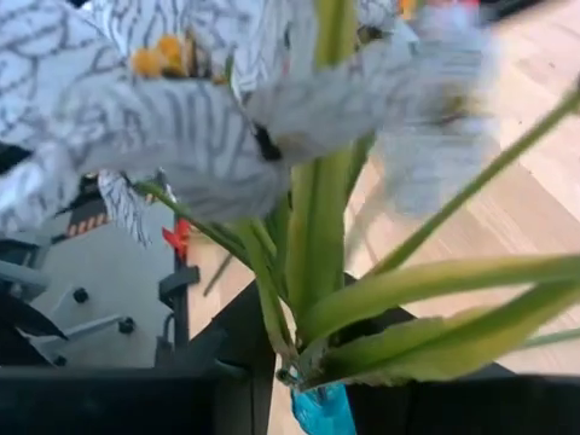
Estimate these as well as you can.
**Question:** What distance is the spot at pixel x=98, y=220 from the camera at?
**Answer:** About 2.135 meters.

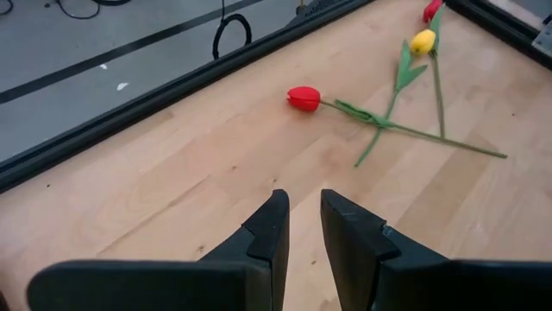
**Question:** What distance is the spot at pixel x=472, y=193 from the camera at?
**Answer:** About 0.369 meters.

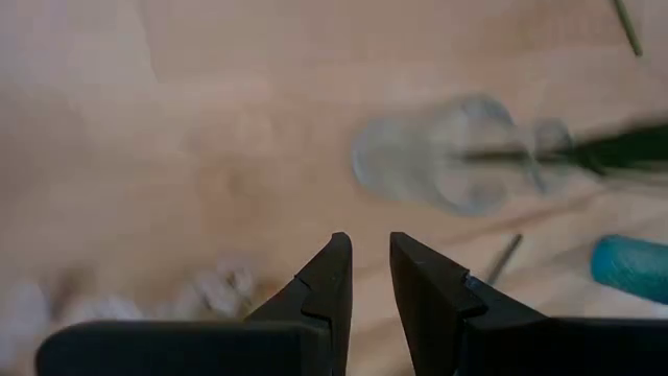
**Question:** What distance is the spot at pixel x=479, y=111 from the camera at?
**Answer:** About 0.273 meters.

